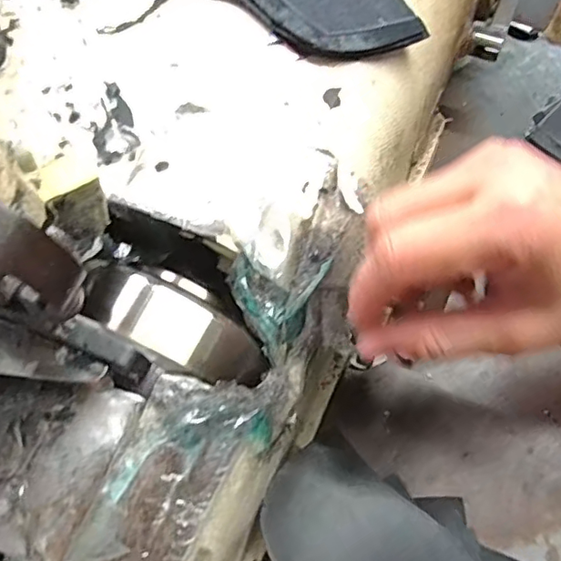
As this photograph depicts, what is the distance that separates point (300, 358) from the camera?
0.239 meters

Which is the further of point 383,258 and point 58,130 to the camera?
point 58,130

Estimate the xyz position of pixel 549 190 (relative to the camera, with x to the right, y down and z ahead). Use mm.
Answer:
(85, -28, 173)

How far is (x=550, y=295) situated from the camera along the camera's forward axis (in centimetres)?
18.1

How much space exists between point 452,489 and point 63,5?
0.334m

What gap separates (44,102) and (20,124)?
15mm

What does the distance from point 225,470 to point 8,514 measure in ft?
0.237

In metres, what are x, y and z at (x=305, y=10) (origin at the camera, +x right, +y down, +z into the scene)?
(0.012, -0.131, 0.269)

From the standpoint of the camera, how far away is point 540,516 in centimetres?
30.6

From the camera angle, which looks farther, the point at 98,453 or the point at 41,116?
the point at 41,116

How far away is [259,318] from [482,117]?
0.286m

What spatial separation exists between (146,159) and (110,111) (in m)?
0.033

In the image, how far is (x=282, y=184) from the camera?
239mm

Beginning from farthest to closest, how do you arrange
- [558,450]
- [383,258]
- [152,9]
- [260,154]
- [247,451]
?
[558,450]
[152,9]
[260,154]
[247,451]
[383,258]

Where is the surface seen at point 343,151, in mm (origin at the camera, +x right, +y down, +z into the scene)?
(29, -59, 254)

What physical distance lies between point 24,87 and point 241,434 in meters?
0.191

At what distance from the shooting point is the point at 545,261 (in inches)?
6.78

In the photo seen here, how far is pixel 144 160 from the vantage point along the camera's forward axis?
244 millimetres

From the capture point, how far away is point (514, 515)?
1.007 ft

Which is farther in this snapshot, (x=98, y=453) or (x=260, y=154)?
(x=260, y=154)

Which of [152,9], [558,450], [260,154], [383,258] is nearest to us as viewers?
[383,258]

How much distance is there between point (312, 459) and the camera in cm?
28.4

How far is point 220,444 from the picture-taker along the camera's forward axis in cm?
20.9
